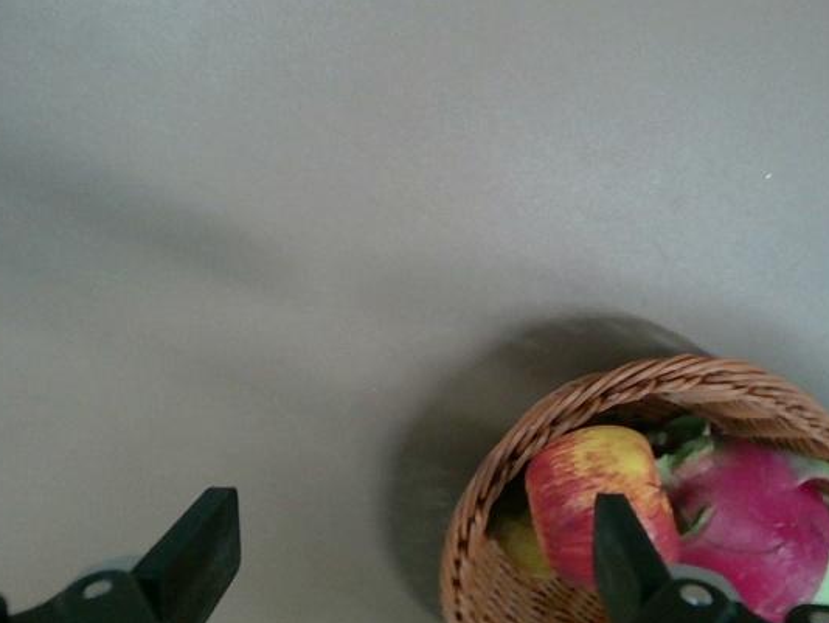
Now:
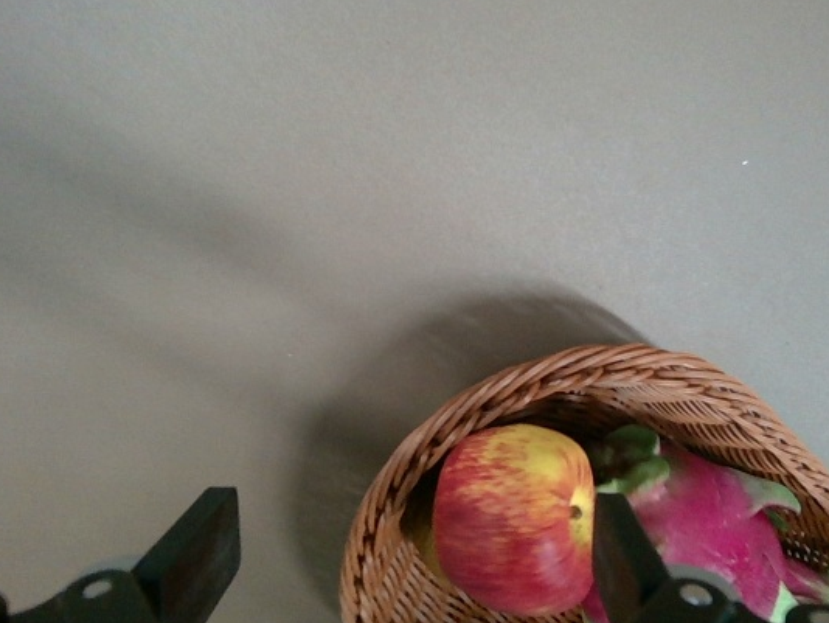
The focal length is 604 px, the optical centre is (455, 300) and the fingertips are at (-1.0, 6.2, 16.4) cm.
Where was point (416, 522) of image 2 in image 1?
[499, 529]
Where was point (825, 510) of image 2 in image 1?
out of view
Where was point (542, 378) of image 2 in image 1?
[602, 393]
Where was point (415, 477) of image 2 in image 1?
[499, 488]
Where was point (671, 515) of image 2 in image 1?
[718, 483]
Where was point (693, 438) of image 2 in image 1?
[744, 431]
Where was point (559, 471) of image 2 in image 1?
[645, 464]
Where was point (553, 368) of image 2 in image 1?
[611, 384]
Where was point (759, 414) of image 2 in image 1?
[803, 406]
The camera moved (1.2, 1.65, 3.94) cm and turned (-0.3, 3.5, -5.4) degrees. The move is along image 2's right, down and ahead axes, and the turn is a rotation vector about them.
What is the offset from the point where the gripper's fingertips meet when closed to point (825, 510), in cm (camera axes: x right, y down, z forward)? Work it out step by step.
In image 1: out of view, so can't triangulate
Depth by eye ≈ 32.1 cm
Right of the camera ≈ 19.9 cm
Down from the camera ≈ 11.3 cm
Offset = (right, down, depth) − fingertips = (19.9, 11.3, 32.1) − (-1.0, 6.2, 16.4) = (20.9, 5.1, 15.7) cm
Between the fingers? no
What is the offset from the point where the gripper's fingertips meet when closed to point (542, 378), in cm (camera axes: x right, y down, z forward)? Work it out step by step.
In image 1: (602, 393)
Lens distortion: small
Without the rotation = (602, 393) rotated by (0.3, -3.5, 5.4) degrees = (554, 400)
Parallax in y = 400 − 378 = 22 px
Pixels from centre = 400 − 300 = 100 px
Depth = (focal length × move down − pixels from centre × move ahead) ÷ parallax = (604 × 1.65 − 100 × 3.94) ÷ 22 = (996.6 − 394) ÷ 22 = 602.6 ÷ 22 = 27.4 cm
Right of the camera = (x − centre x) × depth ÷ focal length = (542 − 455) × 27.4 ÷ 604 = 3.9 cm
Down from the camera = (y − centre y) × depth ÷ focal length = (378 − 300) × 27.4 ÷ 604 = 3.5 cm
Offset = (right, down, depth) − fingertips = (3.9, 3.5, 27.4) − (-1.0, 6.2, 16.4) = (4.9, -2.7, 11.0) cm
Between the fingers? no
